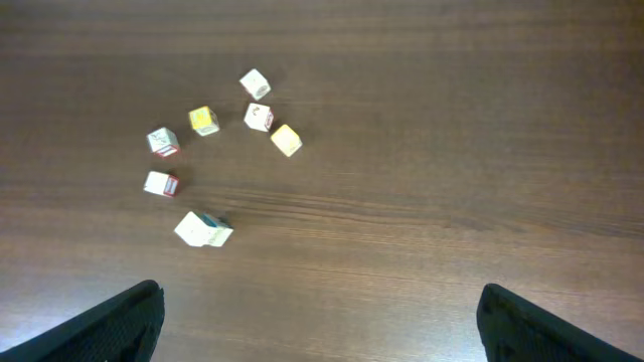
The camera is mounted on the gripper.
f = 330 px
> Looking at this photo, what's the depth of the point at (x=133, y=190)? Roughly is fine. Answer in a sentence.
It's 51 cm away.
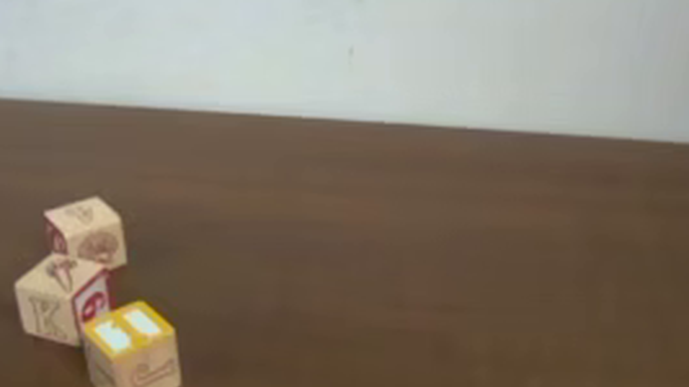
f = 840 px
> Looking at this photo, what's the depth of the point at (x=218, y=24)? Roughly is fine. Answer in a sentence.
It's 63 cm away.
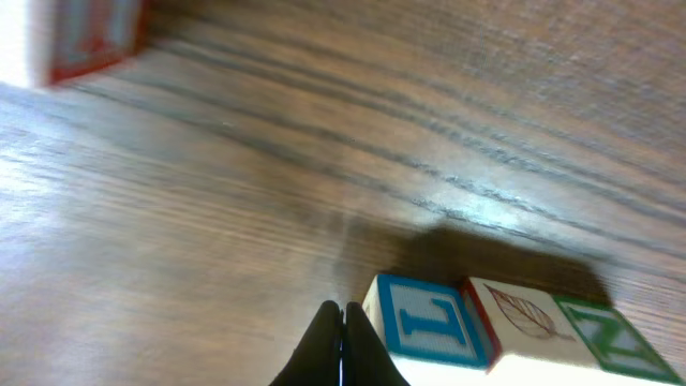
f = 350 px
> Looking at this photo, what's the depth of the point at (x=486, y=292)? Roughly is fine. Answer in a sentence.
It's 11 cm away.
